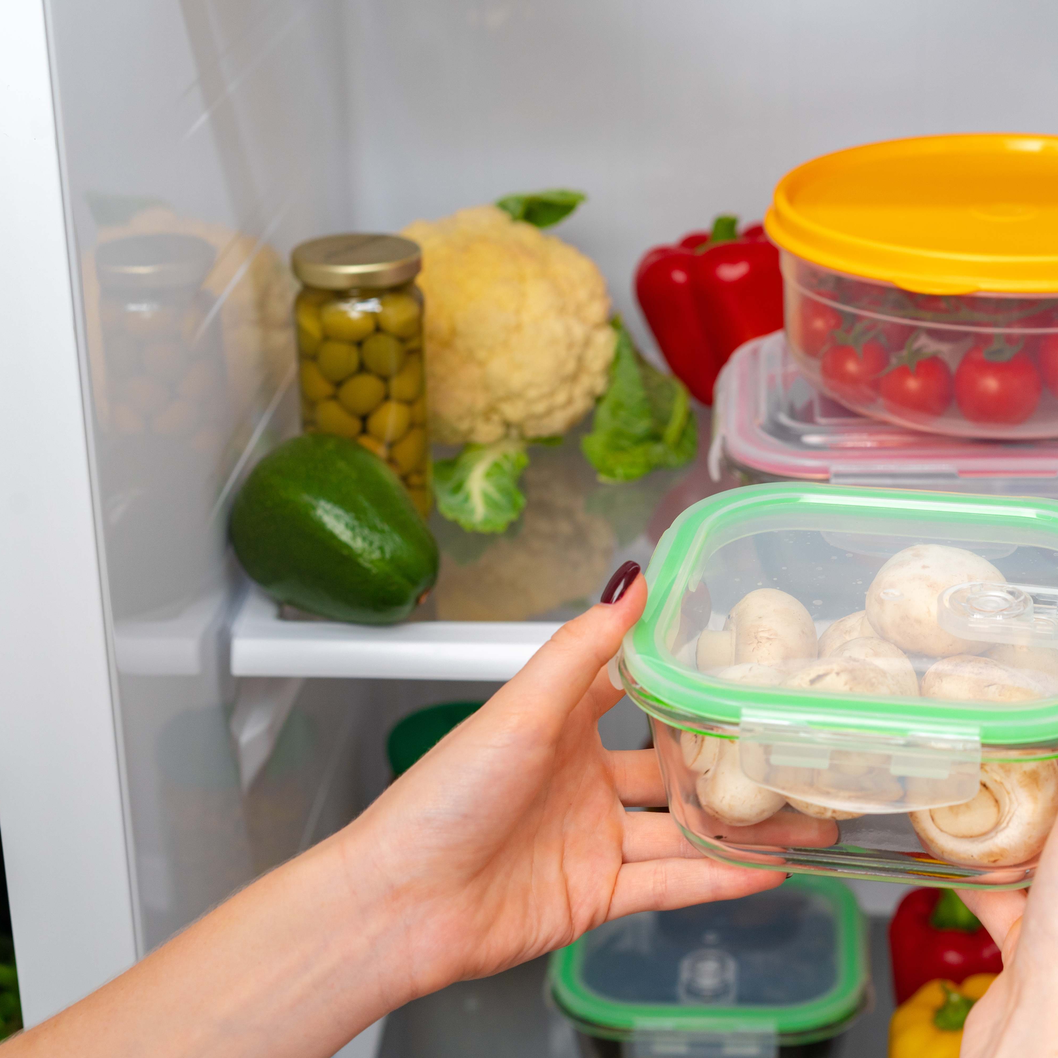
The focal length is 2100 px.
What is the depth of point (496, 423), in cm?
99.8
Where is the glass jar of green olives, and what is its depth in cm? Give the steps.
Location: (363, 349)
Endpoints: (341, 235), (420, 511)
Size in the image = √((420 - 341)² + (511 - 235)²) = 287 px
Physical size ≈ 12.3 cm
Depth = focal length × physical size / size in the image = 2100 × 12.3 / 287 = 90.0 cm
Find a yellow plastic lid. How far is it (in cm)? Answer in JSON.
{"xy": [1009, 214], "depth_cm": 85.3}
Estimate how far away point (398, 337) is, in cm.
90.2
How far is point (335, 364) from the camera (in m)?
0.896
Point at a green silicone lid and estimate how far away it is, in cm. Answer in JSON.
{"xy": [835, 584], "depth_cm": 71.8}
